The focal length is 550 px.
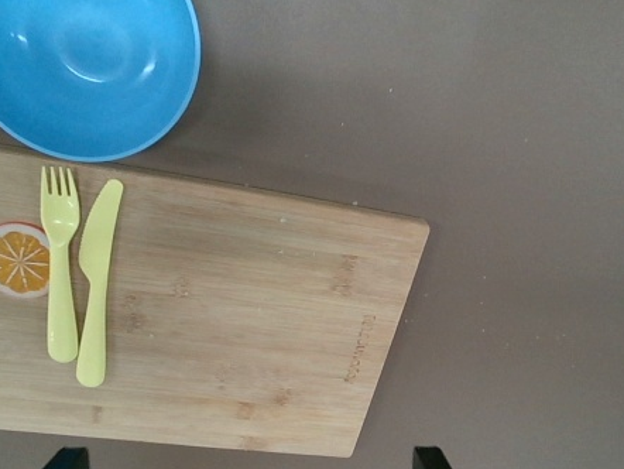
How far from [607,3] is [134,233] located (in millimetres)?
372

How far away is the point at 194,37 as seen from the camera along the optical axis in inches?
12.36

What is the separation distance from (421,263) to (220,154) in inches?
7.30

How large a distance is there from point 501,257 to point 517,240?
0.73 inches

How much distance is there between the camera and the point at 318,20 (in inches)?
14.47

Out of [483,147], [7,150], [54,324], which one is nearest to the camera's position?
[7,150]

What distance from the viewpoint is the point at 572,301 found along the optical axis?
495 millimetres

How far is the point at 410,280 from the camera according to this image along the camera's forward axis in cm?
44.2

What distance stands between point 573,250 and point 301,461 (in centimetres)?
31.1

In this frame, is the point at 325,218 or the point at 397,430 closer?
the point at 325,218

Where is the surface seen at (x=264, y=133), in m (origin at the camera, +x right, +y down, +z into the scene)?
(-0.034, -0.071, 0.391)

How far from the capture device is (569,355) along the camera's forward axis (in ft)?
1.704

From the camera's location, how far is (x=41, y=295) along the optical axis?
39.0cm

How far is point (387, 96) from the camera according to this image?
1.298 ft

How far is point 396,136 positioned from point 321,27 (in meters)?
0.094

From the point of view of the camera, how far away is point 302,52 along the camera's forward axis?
1.226 ft

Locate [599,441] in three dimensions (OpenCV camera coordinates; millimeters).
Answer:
(299, 216, 573)

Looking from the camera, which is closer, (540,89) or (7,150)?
(7,150)

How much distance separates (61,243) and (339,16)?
246mm

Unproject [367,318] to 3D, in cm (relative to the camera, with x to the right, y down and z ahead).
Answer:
(4.5, 6.9, 44.9)

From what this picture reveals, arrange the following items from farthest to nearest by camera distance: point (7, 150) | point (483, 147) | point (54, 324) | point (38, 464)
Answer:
point (38, 464) > point (483, 147) > point (54, 324) > point (7, 150)

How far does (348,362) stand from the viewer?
18.26 inches

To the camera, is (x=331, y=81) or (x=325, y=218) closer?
(x=331, y=81)
